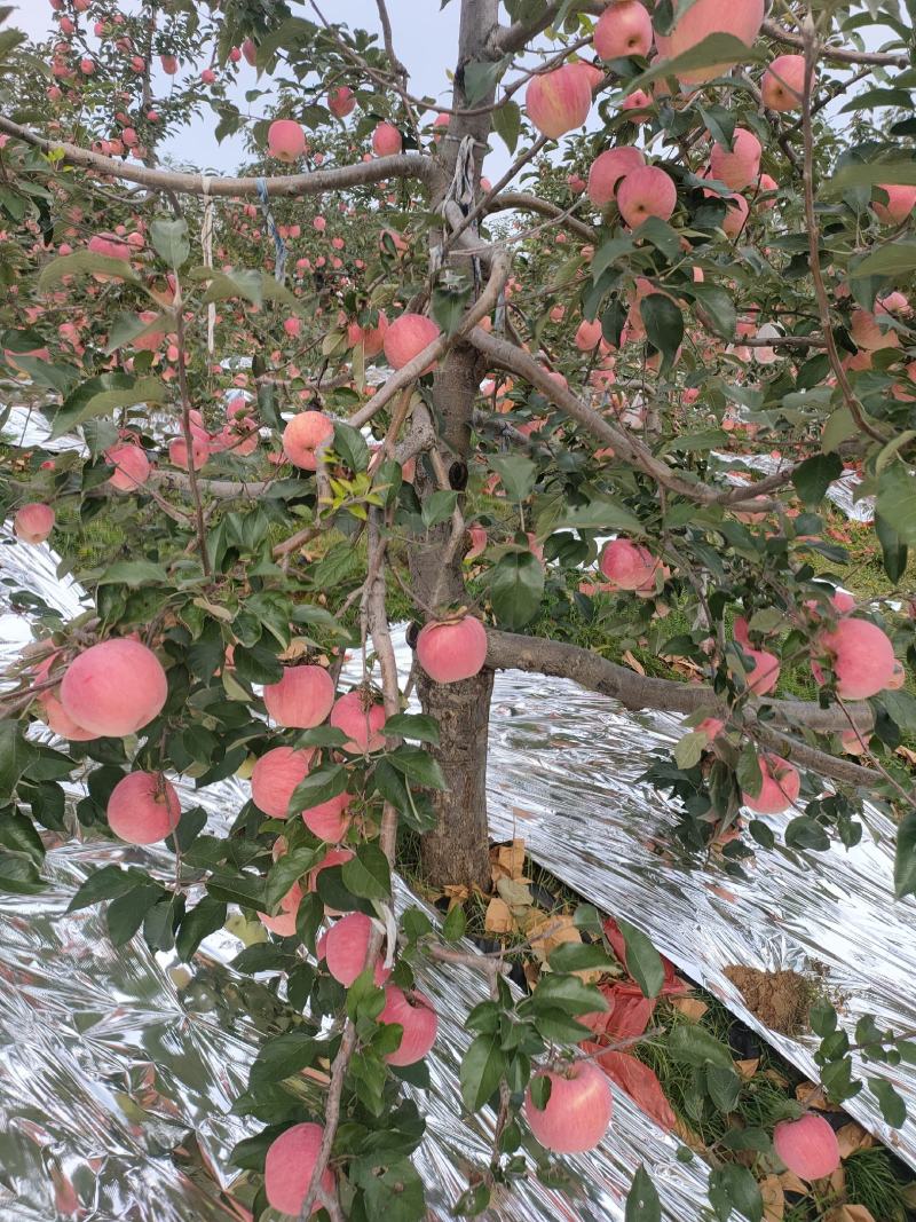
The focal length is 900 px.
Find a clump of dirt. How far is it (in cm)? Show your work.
Pixel: (774, 998)
Endpoints: (726, 968), (807, 1021)
Apparent size = √((807 − 726)² + (1021 − 968)²) = 97 px
True size ≈ 16.0 cm
Depth = focal length × true size / apparent size = 900 × 16.0 / 97 = 148.5 cm
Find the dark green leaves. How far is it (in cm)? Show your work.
Pixel: (662, 326)
Endpoints: (655, 293), (670, 368)
Apparent size = √((670 − 655)² + (368 − 293)²) = 76 px
True size ≈ 6.8 cm
Depth = focal length × true size / apparent size = 900 × 6.8 / 76 = 80.5 cm
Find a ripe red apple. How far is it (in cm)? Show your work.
Pixel: (113, 687)
Endpoints: (61, 701), (165, 675)
Apparent size = √((165 − 61)² + (701 − 675)²) = 107 px
True size ≈ 7.5 cm
Depth = focal length × true size / apparent size = 900 × 7.5 / 107 = 63.1 cm
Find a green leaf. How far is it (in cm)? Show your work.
Pixel: (104, 399)
Endpoints: (52, 422), (160, 379)
Apparent size = √((160 − 52)² + (422 − 379)²) = 116 px
True size ≈ 8.1 cm
Depth = focal length × true size / apparent size = 900 × 8.1 / 116 = 62.8 cm
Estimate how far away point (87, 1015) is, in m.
1.123
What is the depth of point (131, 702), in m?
0.629
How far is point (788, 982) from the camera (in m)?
1.493
